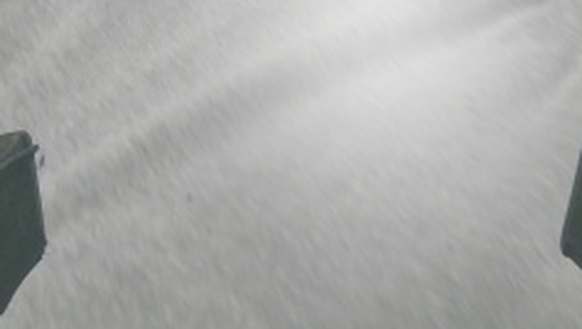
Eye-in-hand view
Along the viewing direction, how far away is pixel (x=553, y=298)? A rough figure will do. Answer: about 15 centimetres
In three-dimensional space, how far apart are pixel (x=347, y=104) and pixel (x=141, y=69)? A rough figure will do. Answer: about 9 centimetres
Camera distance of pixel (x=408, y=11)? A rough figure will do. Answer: about 25 centimetres
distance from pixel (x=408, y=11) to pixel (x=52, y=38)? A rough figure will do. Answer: about 16 centimetres
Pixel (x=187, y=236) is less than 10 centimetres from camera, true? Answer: no
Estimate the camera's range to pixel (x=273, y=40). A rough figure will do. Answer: about 23 centimetres
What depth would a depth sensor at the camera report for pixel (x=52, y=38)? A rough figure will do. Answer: about 23 centimetres
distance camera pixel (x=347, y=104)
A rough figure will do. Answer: about 20 centimetres
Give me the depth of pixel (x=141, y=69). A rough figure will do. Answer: about 21 centimetres
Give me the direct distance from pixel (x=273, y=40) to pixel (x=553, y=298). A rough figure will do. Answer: about 14 centimetres
